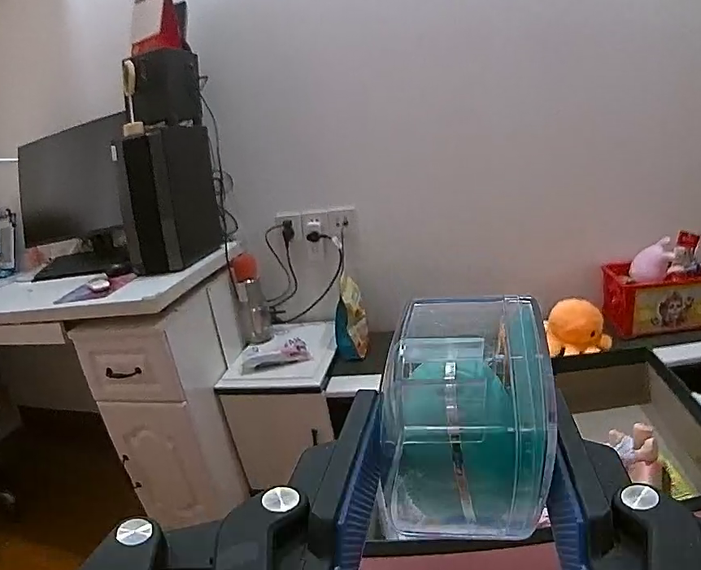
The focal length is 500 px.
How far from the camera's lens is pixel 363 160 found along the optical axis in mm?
1394

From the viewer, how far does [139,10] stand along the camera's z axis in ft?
3.762

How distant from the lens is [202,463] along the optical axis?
1.154m

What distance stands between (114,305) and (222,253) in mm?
410

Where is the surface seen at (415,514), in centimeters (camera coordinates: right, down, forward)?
(1.1, 4.6, 9.3)

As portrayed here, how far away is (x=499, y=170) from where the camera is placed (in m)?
1.336

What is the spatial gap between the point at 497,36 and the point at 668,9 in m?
0.554

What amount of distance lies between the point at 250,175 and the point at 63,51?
92.4 centimetres

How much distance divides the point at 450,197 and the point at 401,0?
1.936 ft

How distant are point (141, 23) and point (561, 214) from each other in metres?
1.308

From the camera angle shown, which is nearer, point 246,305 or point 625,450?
point 625,450

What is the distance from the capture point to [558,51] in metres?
1.208

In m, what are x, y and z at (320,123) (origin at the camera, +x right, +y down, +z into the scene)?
(-0.098, -0.458, 1.384)

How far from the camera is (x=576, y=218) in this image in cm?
133.3

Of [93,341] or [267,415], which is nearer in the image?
[93,341]

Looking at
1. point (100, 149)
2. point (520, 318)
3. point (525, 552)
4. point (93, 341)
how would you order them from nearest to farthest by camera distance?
point (520, 318), point (525, 552), point (93, 341), point (100, 149)

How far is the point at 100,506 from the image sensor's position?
1.415 meters

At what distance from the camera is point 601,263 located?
1357 millimetres

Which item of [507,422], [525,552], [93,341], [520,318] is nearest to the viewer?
[507,422]

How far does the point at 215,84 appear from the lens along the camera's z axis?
1.404m

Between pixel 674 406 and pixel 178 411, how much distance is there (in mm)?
1038

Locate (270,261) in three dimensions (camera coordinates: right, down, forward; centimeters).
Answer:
(-24.5, -7.0, 151.5)
